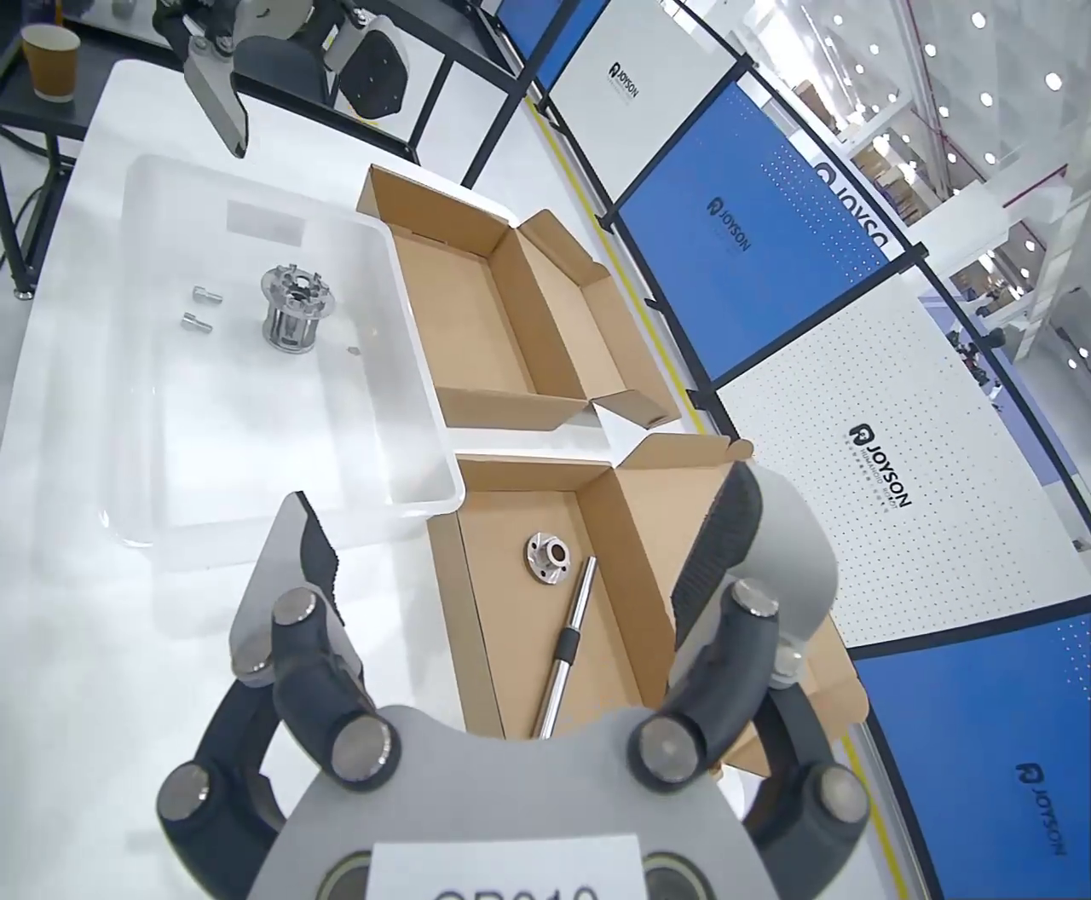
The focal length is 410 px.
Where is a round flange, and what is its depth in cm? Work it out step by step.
Position in the image: (547, 554)
Opposite edges: (548, 533), (548, 583)
Apparent size = 583 - 533 = 50 px
Real size ~ 4.8 cm
Depth = focal length * real size / apparent size = 410 * 4.8 / 50 = 39.4 cm
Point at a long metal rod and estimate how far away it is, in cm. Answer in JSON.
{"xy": [569, 636], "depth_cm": 37.8}
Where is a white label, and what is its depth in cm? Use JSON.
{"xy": [574, 867], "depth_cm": 4.6}
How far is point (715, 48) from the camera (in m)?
2.104
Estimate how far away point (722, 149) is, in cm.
220.6
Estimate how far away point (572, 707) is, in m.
0.354
